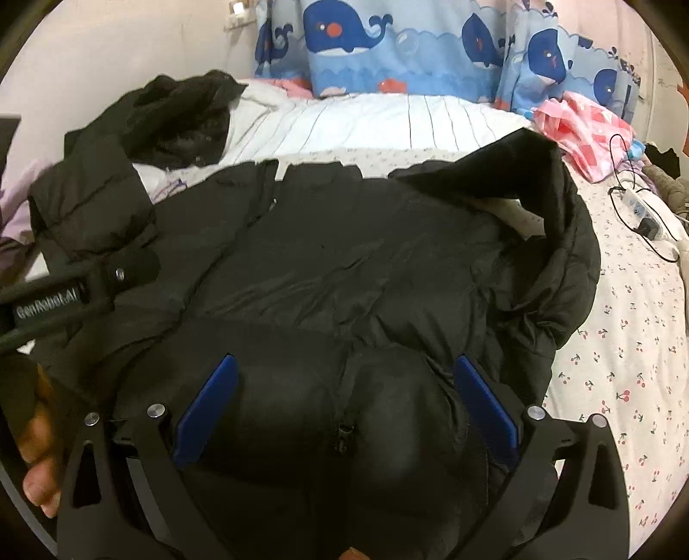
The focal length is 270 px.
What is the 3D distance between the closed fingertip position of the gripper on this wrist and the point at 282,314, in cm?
6.0

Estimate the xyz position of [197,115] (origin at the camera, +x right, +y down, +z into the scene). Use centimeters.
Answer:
(-36.4, -41.7, 49.1)

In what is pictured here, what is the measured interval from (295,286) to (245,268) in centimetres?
5.3

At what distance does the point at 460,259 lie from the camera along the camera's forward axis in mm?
198

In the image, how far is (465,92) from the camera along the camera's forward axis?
26.33 inches

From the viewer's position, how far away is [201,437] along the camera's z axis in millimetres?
74

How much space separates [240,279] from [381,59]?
87.4cm

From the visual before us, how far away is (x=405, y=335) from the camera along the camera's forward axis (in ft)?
0.51

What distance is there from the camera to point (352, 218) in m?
0.25

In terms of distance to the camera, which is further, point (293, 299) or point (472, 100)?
point (472, 100)

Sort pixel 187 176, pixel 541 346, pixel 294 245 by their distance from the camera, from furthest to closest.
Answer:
pixel 187 176
pixel 294 245
pixel 541 346

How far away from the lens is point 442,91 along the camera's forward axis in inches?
26.89

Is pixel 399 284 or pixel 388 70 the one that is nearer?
pixel 399 284

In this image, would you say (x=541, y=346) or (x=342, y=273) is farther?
(x=342, y=273)

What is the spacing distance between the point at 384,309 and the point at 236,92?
0.72 m

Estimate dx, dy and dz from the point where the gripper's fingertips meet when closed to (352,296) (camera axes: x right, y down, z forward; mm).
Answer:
(5, -27, 48)

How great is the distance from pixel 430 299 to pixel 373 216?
0.11m

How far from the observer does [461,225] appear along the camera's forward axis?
0.23 metres

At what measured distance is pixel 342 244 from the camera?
0.22 metres

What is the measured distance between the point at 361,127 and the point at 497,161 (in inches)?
16.00

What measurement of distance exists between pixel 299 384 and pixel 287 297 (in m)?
0.07

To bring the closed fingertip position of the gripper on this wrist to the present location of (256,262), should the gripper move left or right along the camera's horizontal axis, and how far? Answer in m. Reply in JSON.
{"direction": "left", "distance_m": 0.074}

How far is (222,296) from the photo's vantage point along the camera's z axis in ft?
0.61

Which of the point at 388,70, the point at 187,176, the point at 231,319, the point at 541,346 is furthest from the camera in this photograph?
the point at 388,70

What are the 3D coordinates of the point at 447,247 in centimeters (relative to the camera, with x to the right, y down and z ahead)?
(8.8, -2.9, 21.1)

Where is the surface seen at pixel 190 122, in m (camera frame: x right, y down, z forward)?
(-0.378, -0.394, 0.489)
